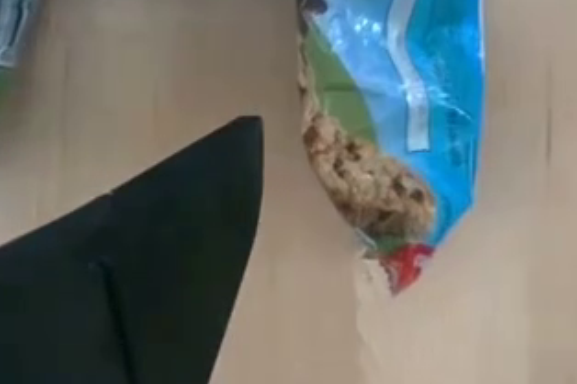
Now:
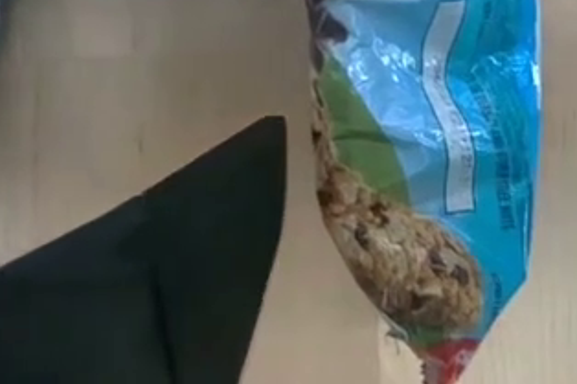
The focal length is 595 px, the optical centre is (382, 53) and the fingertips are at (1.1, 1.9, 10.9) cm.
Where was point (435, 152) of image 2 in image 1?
[397, 102]
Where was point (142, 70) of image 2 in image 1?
[155, 44]
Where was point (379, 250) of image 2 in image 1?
[353, 178]
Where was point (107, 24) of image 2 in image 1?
[126, 4]
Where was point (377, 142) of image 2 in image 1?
[351, 93]
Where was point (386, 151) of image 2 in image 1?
[358, 100]
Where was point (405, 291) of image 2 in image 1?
[373, 208]
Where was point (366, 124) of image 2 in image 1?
[342, 78]
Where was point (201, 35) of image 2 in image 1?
[204, 15]
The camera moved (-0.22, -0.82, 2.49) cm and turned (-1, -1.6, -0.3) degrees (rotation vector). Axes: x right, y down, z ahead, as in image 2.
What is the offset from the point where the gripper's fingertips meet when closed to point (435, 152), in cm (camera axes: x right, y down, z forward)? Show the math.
In image 1: (397, 102)
Lens distortion: small
Corrected for the turn = (397, 102) rotated by (1, 1.6, 0.3) degrees = (413, 92)
Parallax in y = 92 − 152 = -60 px
Pixels from centre = 92 − 53 = 39 px
Depth = (focal length × move down − pixels from centre × move ahead) ÷ parallax = (595 × (-0.82) − 39 × 2.49) ÷ (-60) = (-487.9 − 97.11) ÷ (-60) = -585.01 ÷ (-60) = 9.8 cm
Right of the camera = (x − centre x) × depth ÷ focal length = (435 − 382) × 9.8 ÷ 595 = 0.9 cm
Down from the camera = (y − centre y) × depth ÷ focal length = (152 − 53) × 9.8 ÷ 595 = 1.6 cm
From the fingertips = (right, down, depth) − fingertips = (0.9, 1.6, 9.8) − (1.1, 1.9, 10.9) = (-0.2, -0.3, -1.1) cm
Between the fingers? yes
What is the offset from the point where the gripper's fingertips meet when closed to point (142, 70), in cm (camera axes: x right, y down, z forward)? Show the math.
In image 1: (155, 44)
Lens distortion: small
Corrected for the turn = (155, 44) rotated by (1, 1.6, 0.3) degrees = (174, 33)
Parallax in y = 33 − 70 = -37 px
Pixels from centre = 33 − 53 = -20 px
Depth = (focal length × move down − pixels from centre × move ahead) ÷ parallax = (595 × (-0.82) − (-20) × 2.49) ÷ (-37) = (-487.9 − (-49.8)) ÷ (-37) = -438.1 ÷ (-37) = 11.8 cm
Right of the camera = (x − centre x) × depth ÷ focal length = (142 − 382) × 11.8 ÷ 595 = -4.8 cm
Down from the camera = (y − centre y) × depth ÷ focal length = (70 − 53) × 11.8 ÷ 595 = 0.3 cm
From the fingertips = (right, down, depth) − fingertips = (-4.8, 0.3, 11.8) − (1.1, 1.9, 10.9) = (-5.9, -1.6, 0.9) cm
Between the fingers? no
